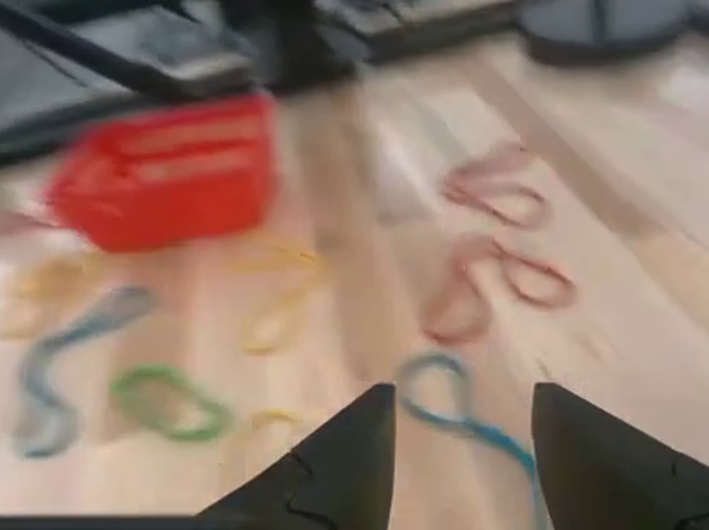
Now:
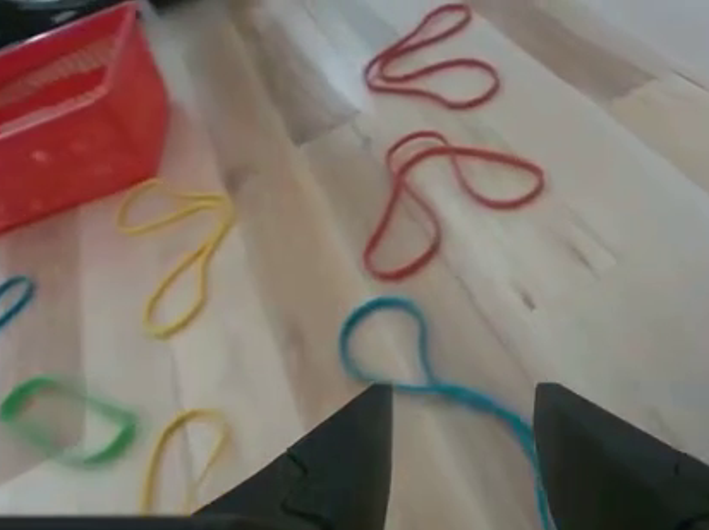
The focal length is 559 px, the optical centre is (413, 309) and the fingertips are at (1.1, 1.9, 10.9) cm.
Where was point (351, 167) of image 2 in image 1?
[422, 252]
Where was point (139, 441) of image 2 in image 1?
[229, 429]
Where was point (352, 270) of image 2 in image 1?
[414, 329]
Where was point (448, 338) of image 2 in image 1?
[483, 391]
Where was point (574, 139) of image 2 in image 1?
[599, 265]
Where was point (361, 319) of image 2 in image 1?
[417, 367]
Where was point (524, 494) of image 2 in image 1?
[533, 527]
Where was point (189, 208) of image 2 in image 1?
[287, 260]
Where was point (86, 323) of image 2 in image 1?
[192, 333]
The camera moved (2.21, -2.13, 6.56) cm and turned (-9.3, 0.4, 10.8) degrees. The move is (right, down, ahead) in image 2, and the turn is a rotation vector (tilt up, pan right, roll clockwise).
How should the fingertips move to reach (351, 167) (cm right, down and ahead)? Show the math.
Same point in image 1: (422, 252)
Lens distortion: small
Corrected for the turn = (422, 252) rotated by (9.3, -0.4, -10.8) degrees = (398, 158)
Parallax in x = 398 − 351 = 47 px
Pixels from centre = 398 − 413 = -15 px
Depth = (focal length × move right − pixels from centre × move ahead) ÷ parallax = (559 × 2.21 − (-15) × 6.56) ÷ 47 = (1235.39 − (-98.4)) ÷ 47 = 1333.79 ÷ 47 = 28.4 cm
Right of the camera = (x − centre x) × depth ÷ focal length = (351 − 413) × 28.4 ÷ 559 = -3.1 cm
Down from the camera = (y − centre y) × depth ÷ focal length = (167 − 309) × 28.4 ÷ 559 = -7.2 cm
From the fingertips = (right, down, depth) − fingertips = (-3.1, -7.2, 28.4) − (1.1, 1.9, 10.9) = (-4.2, -9.1, 17.5) cm
Would closing now pinch that exact spot? no
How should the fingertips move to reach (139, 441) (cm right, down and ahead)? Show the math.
Same point in image 1: (229, 429)
Lens distortion: small
Corrected for the turn = (229, 429) rotated by (9.3, -0.4, -10.8) degrees = (246, 369)
Parallax in x = 246 − 139 = 107 px
Pixels from centre = 246 − 413 = -167 px
Depth = (focal length × move right − pixels from centre × move ahead) ÷ parallax = (559 × 2.21 − (-167) × 6.56) ÷ 107 = (1235.39 − (-1095.52)) ÷ 107 = 2330.91 ÷ 107 = 21.8 cm
Right of the camera = (x − centre x) × depth ÷ focal length = (139 − 413) × 21.8 ÷ 559 = -10.7 cm
Down from the camera = (y − centre y) × depth ÷ focal length = (441 − 309) × 21.8 ÷ 559 = 5.1 cm
From the fingertips = (right, down, depth) − fingertips = (-10.7, 5.1, 21.8) − (1.1, 1.9, 10.9) = (-11.8, 3.2, 10.9) cm
Would closing now pinch that exact spot? no
